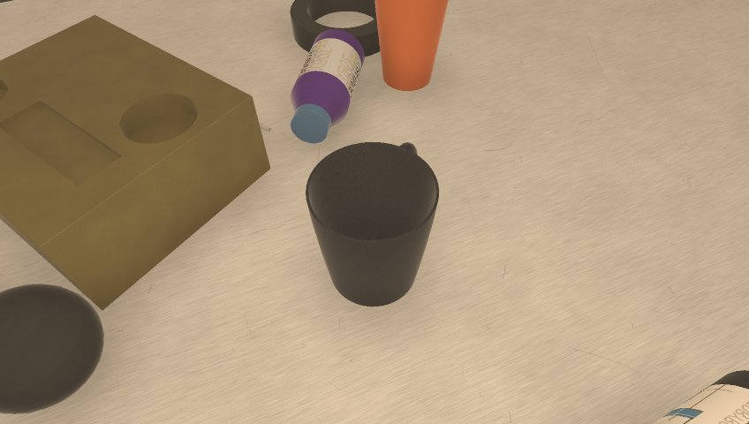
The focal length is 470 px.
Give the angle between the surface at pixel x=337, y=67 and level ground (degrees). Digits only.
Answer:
30
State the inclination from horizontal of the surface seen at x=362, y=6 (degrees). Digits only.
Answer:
90
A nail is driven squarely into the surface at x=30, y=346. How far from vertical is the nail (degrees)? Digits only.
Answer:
38
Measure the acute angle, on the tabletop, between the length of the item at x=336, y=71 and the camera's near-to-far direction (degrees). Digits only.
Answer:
10
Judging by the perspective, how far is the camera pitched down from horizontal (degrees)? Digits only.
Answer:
52
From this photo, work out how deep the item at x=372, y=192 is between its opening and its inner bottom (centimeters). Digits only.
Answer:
8.0
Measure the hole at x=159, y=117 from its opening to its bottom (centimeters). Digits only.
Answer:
1.7
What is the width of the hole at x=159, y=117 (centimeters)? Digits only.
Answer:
5.0
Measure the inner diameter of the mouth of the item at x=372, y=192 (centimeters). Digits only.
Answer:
7.0
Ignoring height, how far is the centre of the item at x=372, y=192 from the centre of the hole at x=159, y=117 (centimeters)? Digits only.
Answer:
15.7
